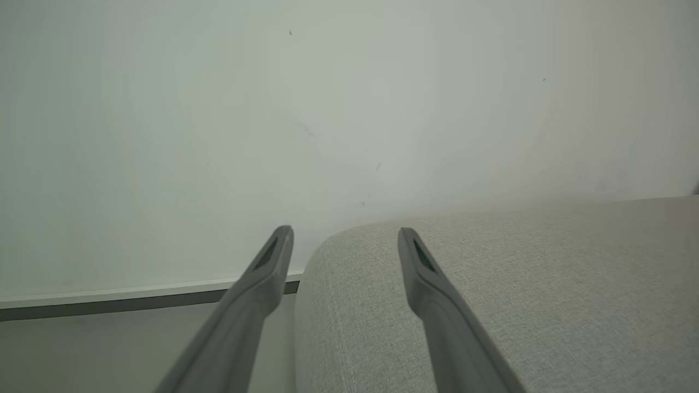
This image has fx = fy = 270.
[request] Work out how far point column 599, row 195 is from the camera's viewpoint. Roughly is fine.
[reply] 782 mm
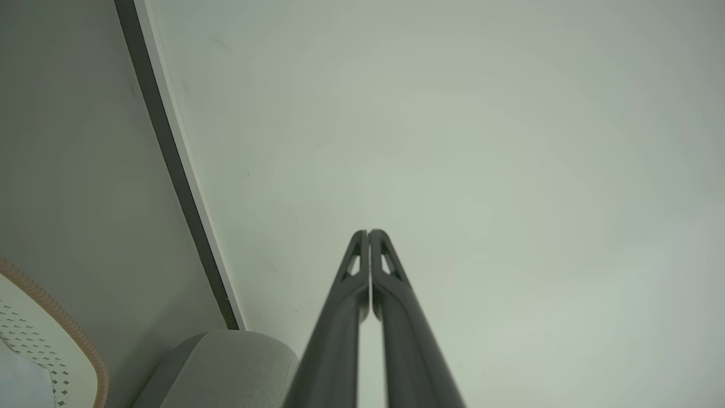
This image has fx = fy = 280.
[request] Work out how far point column 250, row 311 is from the camera's viewpoint. Roughly is fine.
[reply] 905 mm
